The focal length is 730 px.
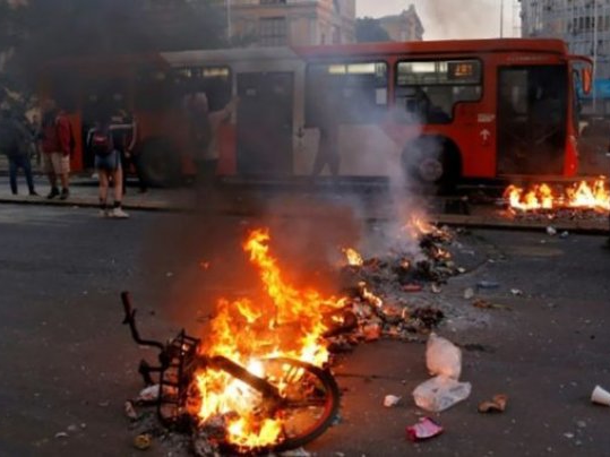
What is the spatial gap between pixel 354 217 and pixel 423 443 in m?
6.50

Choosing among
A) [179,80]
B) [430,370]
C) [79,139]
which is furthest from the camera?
[79,139]

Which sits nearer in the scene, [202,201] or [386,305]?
[386,305]

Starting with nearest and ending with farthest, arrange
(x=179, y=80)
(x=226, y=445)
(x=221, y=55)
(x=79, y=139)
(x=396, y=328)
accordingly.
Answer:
1. (x=226, y=445)
2. (x=396, y=328)
3. (x=179, y=80)
4. (x=221, y=55)
5. (x=79, y=139)

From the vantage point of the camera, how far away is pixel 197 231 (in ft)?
23.8

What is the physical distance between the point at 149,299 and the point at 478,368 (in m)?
2.87

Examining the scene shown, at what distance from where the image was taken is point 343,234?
8363 millimetres

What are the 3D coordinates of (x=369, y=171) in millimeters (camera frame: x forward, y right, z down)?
(11829, 1050, -929)

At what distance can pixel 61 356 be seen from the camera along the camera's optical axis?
14.8 ft

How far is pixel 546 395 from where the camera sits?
147 inches

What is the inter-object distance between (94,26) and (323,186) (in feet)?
23.2

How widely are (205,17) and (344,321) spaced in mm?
3026

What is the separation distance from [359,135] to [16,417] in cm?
928

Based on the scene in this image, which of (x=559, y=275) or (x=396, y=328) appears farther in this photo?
(x=559, y=275)

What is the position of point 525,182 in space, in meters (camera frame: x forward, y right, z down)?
(12.76, 3.91, -0.81)

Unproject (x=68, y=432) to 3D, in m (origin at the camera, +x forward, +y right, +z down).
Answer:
(3.44, -1.09, 0.95)

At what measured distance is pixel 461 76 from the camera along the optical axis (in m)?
12.9

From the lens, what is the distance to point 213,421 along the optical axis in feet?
10.7

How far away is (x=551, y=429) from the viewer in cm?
332

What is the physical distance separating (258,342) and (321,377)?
554 millimetres

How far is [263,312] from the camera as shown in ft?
15.4

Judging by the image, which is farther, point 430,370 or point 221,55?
point 221,55

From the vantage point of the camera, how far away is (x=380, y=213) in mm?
10061
